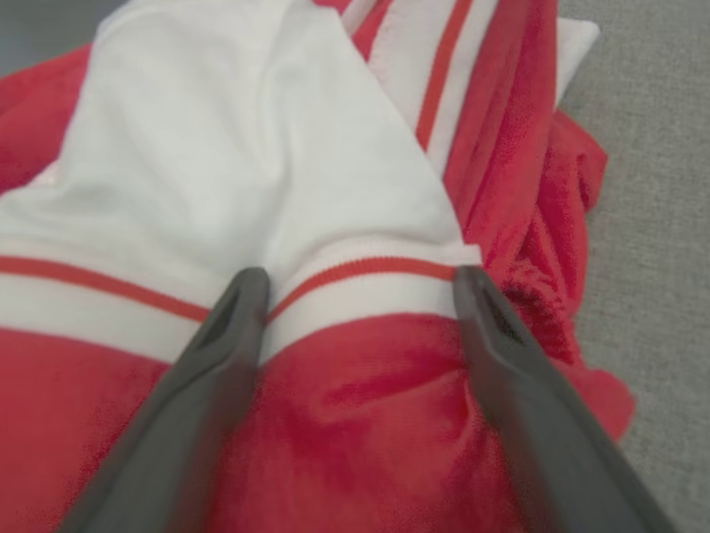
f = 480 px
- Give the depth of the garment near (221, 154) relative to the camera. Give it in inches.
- 4.2 in
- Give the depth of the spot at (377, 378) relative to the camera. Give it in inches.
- 3.5 in
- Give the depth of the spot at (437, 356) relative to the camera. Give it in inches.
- 3.6 in
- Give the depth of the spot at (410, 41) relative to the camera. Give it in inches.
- 4.5 in
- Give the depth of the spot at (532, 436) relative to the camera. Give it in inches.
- 2.6 in
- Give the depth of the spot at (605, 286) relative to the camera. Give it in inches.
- 4.9 in
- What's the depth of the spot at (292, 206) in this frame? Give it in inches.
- 4.2 in
